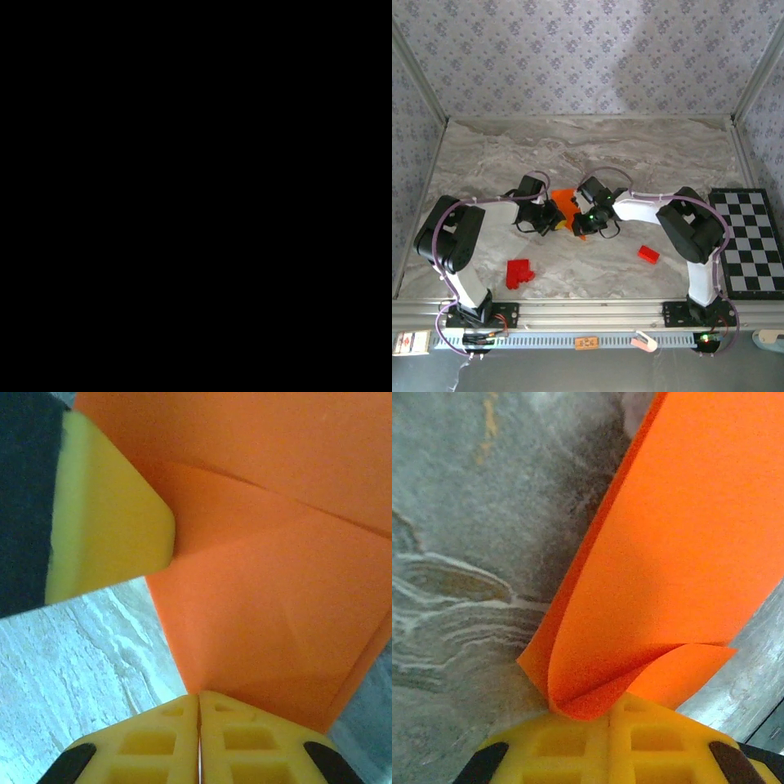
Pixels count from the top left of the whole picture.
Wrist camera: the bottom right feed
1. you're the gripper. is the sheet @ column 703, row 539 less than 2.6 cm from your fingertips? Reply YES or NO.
NO
